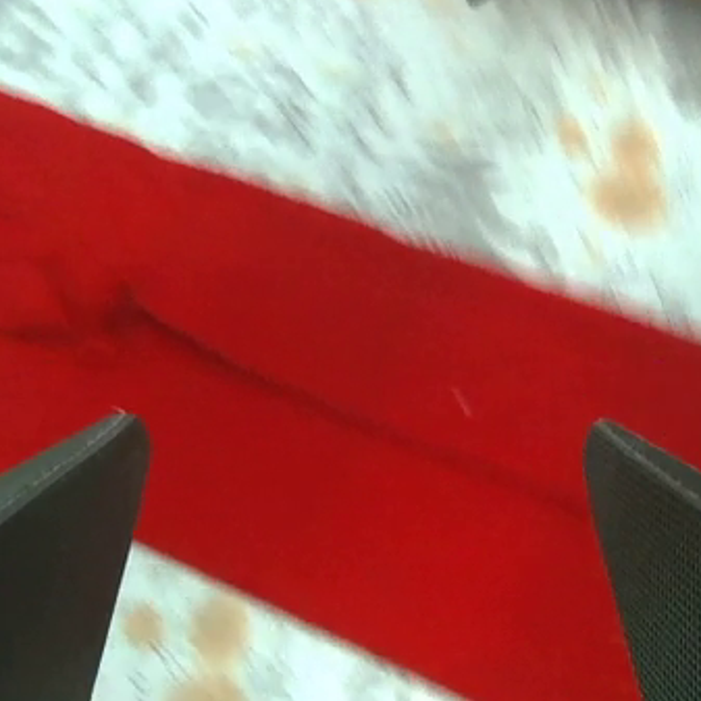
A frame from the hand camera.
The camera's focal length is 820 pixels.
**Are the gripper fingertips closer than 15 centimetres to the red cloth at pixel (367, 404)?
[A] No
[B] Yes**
A

